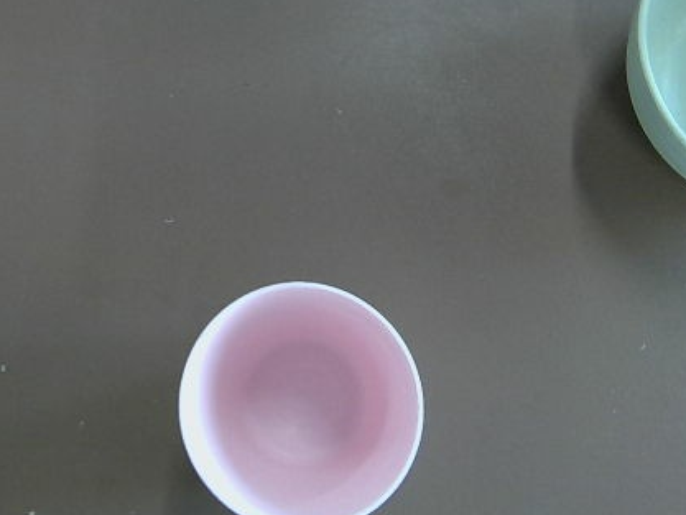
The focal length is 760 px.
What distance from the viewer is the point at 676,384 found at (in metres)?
0.332

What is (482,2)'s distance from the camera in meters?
0.357

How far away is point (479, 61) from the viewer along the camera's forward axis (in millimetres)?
352

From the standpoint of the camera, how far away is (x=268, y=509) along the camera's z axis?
249 millimetres

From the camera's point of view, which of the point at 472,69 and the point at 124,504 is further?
the point at 472,69

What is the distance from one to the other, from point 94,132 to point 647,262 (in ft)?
0.826

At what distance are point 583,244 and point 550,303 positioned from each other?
0.030 metres

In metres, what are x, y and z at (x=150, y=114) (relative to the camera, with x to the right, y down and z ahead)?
(-0.088, -0.066, 0.342)

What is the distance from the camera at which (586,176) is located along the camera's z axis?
13.59 inches

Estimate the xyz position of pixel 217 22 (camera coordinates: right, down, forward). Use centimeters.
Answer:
(-5.9, -11.1, 35.0)

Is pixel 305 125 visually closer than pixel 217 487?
No

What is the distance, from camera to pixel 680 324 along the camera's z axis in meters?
0.336

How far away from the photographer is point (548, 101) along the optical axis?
13.79 inches

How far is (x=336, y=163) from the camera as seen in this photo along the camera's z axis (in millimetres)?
342

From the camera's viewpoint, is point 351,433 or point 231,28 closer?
point 351,433

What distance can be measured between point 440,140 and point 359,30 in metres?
0.065

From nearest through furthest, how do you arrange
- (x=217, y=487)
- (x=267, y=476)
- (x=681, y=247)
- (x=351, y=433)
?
1. (x=217, y=487)
2. (x=267, y=476)
3. (x=351, y=433)
4. (x=681, y=247)

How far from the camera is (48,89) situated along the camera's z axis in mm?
342

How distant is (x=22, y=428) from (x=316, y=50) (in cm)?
21.2

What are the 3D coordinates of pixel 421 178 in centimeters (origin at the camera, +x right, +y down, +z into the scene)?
(3.5, -3.5, 34.2)

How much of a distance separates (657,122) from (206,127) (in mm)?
188

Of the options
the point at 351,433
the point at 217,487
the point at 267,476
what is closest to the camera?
the point at 217,487
